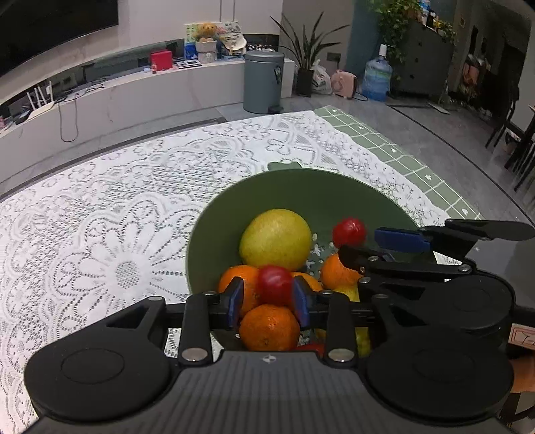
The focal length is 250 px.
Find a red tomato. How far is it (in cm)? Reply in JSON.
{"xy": [350, 232], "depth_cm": 20.3}
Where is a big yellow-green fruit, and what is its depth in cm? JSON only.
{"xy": [277, 237], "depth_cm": 21.2}
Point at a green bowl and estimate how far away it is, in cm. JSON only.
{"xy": [324, 198], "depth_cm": 25.3}
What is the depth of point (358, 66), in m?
2.066
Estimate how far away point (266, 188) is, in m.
0.237
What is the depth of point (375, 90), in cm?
196.8
